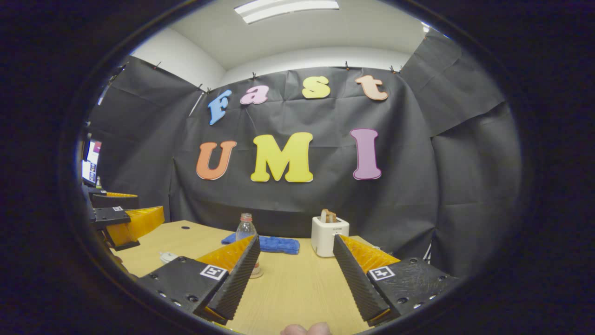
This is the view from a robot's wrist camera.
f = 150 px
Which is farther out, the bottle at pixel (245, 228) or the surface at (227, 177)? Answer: the surface at (227, 177)
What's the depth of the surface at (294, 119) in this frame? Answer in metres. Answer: 0.937 metres
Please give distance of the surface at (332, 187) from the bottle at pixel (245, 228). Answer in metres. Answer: 0.517 metres
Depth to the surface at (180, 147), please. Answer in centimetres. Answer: 105.2 centimetres
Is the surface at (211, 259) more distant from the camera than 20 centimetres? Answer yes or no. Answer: no
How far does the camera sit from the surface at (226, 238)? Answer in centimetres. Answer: 62.4 centimetres
